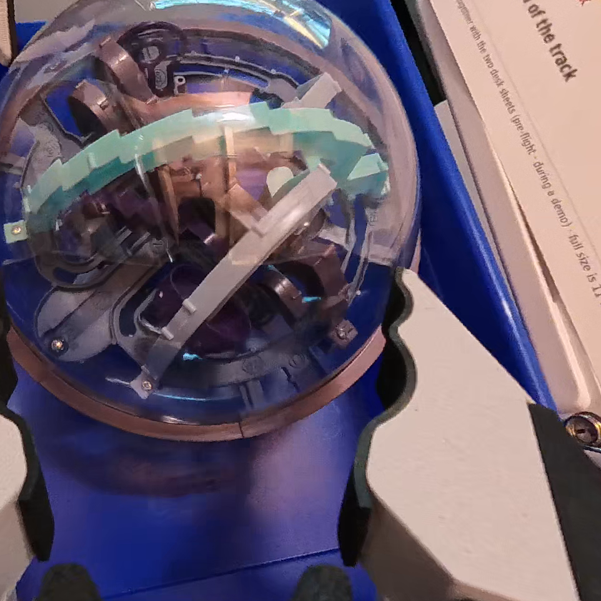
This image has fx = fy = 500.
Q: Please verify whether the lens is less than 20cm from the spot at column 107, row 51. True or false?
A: True
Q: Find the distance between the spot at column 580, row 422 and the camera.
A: 17.7cm
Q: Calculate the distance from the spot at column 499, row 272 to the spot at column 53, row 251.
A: 14.8cm
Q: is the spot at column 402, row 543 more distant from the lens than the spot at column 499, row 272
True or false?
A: False
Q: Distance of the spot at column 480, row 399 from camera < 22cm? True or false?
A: True
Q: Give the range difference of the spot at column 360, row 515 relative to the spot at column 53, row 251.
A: -5.0cm
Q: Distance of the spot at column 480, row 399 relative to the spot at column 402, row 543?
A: 3.3cm
